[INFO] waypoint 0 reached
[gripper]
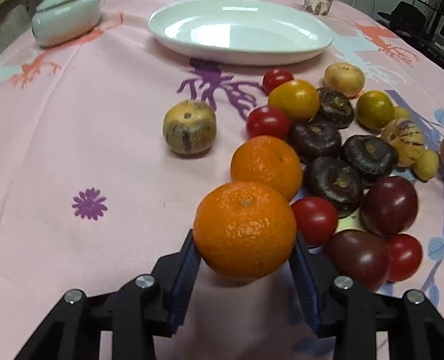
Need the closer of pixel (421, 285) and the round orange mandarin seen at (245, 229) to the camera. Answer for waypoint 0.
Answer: the round orange mandarin seen at (245, 229)
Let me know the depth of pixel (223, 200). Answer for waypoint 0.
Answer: 4.0 in
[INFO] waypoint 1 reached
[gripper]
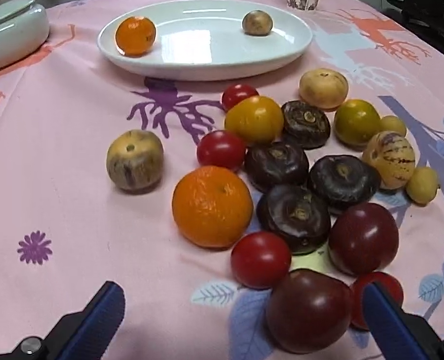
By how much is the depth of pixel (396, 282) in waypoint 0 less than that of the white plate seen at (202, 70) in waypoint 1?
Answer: 5.1 in
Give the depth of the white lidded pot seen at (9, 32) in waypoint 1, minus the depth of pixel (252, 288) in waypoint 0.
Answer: 7.6 in
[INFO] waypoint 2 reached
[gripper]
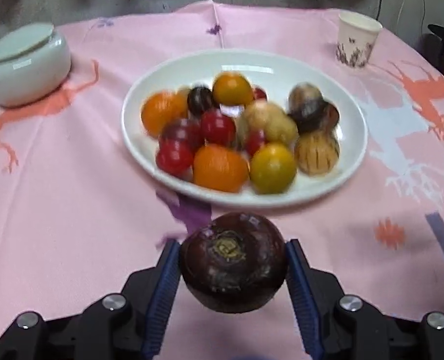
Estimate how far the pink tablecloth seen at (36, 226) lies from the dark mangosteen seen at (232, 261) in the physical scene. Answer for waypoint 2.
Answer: 8.1 in
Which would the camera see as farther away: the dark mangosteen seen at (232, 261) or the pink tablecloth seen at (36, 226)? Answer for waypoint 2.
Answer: the pink tablecloth
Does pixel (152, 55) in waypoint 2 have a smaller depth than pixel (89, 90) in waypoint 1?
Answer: no
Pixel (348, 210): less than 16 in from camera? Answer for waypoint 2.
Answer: yes
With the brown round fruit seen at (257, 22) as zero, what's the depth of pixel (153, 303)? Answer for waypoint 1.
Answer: -8.1 in
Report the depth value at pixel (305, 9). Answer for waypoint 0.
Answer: 16.3 in
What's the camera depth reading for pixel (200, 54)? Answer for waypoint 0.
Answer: 9.2 in
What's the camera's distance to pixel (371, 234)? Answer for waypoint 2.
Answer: 9.4 in
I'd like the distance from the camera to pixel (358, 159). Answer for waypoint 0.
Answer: 6.2 in
